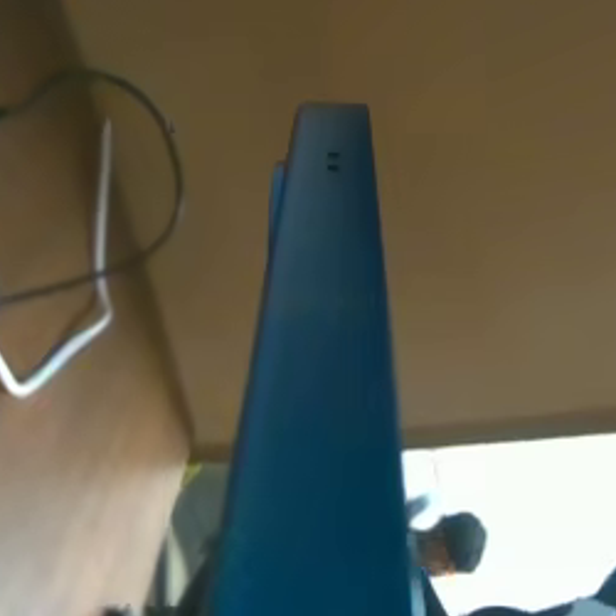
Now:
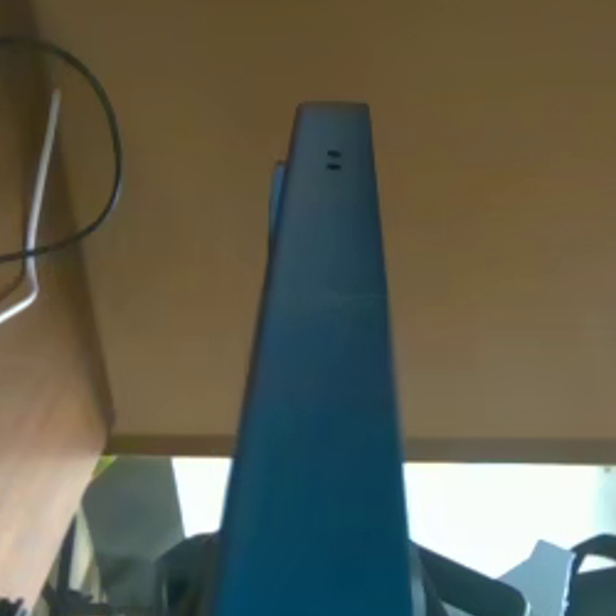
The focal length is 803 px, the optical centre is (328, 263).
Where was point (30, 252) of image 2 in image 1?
[100, 273]
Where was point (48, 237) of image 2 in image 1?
[114, 258]
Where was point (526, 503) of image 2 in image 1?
[611, 479]
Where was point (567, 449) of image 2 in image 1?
out of view
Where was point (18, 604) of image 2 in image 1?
[126, 612]
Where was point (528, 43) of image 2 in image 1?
[561, 14]
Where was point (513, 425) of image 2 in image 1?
[588, 396]
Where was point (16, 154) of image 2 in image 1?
[77, 183]
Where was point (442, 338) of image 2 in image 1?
[507, 317]
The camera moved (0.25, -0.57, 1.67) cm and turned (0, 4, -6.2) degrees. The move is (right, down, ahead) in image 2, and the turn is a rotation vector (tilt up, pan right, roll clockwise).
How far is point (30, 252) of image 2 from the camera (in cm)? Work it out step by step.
Same point in image 1: (100, 273)
Lens distortion: small
Without the rotation = (100, 273) rotated by (0, -4, 6.2) degrees = (38, 245)
Shift in x = 38 − 30 = 8 px, too small to triangulate
Depth ≈ 77.9 cm
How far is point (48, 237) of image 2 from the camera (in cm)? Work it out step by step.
Same point in image 1: (114, 258)
Lens distortion: small
Without the rotation = (114, 258) rotated by (0, -4, 6.2) degrees = (55, 231)
Shift in x = 55 − 48 = 7 px, too small to triangulate
Depth ≈ 84.0 cm
